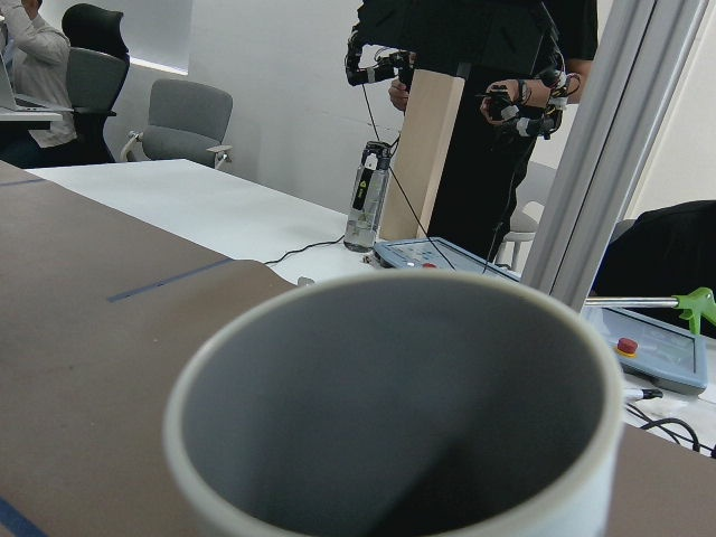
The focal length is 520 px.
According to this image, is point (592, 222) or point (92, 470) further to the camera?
point (592, 222)

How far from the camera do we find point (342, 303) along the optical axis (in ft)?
0.438

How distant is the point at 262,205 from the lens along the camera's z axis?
4.359 feet

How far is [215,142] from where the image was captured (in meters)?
2.633

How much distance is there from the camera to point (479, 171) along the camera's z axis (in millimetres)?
1463

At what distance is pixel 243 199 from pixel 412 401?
4.129 feet

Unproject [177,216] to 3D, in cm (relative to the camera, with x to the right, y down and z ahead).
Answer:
(-39.6, -10.9, 112.5)

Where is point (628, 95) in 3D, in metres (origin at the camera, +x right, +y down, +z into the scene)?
(0.219, -0.139, 0.421)

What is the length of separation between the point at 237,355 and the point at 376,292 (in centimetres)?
4.0

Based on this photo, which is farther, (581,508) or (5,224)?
(5,224)

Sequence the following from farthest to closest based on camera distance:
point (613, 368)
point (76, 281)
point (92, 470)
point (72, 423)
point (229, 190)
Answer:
point (229, 190) > point (76, 281) > point (72, 423) > point (92, 470) > point (613, 368)

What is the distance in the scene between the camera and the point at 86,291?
0.548 metres

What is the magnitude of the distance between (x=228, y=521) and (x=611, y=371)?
0.251 feet

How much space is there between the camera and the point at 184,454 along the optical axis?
9.2 cm

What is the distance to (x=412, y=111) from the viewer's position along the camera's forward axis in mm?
1162

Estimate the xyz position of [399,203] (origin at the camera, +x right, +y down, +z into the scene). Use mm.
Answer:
(96, -150, 1222)

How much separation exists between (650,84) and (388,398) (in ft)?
1.291

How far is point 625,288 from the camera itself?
122.4 centimetres

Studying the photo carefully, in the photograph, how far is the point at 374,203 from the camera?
1103 mm

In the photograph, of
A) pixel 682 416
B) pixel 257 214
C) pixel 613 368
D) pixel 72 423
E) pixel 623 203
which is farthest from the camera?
pixel 257 214

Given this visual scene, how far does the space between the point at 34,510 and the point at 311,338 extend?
10.92 inches

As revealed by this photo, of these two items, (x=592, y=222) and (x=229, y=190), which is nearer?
(x=592, y=222)

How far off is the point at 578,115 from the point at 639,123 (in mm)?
47
